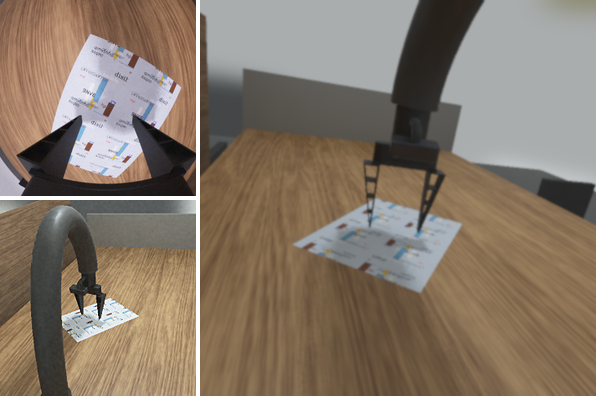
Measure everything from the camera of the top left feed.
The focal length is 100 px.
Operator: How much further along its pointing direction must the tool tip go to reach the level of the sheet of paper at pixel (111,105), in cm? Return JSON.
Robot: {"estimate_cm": 2.4}
